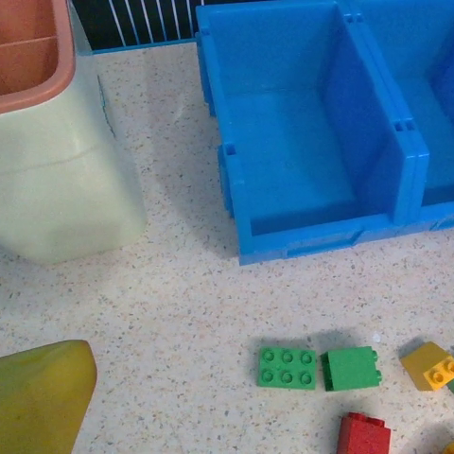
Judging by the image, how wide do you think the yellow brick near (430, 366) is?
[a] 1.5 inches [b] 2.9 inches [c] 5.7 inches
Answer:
a
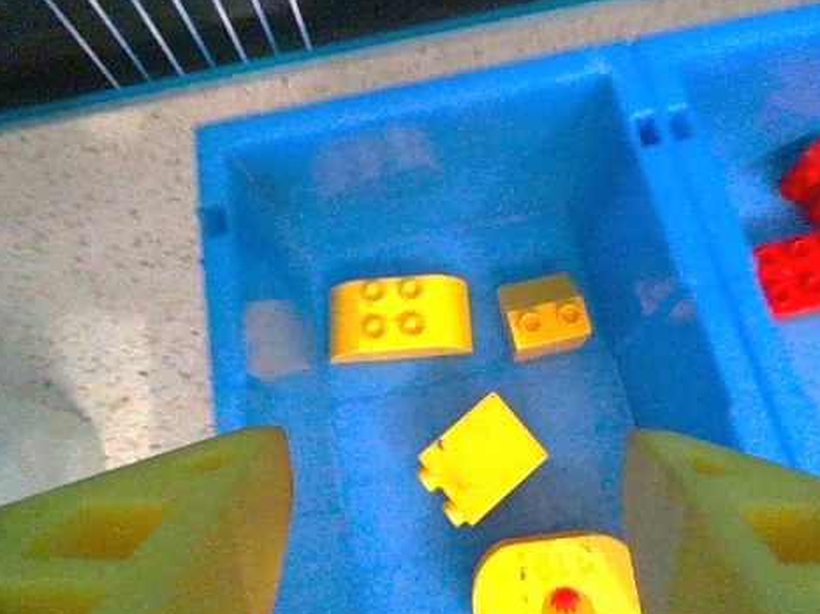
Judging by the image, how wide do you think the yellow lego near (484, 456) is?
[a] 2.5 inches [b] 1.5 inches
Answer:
b
